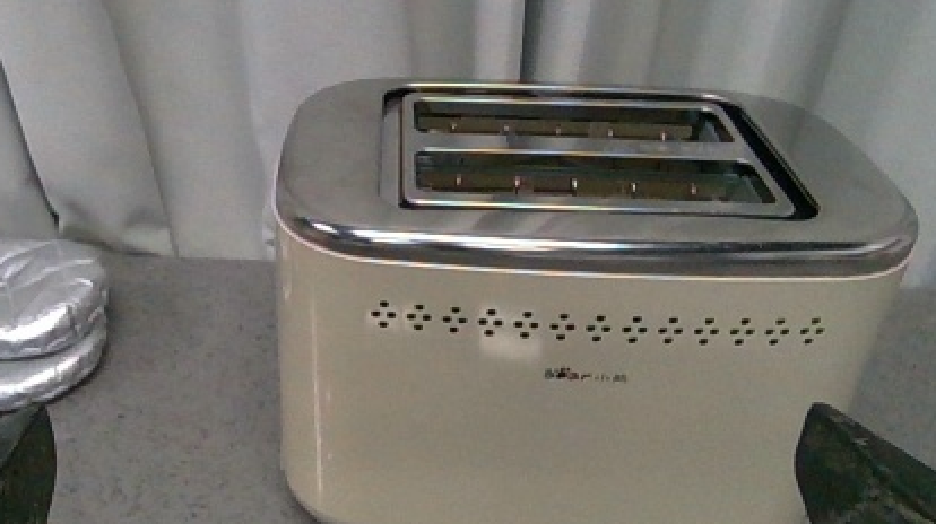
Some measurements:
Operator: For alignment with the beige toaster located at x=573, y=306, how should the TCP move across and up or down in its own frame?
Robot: right by 7.8 centimeters; down by 12.2 centimeters
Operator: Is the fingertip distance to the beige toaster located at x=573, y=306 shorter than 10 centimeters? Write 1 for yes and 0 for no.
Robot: 0
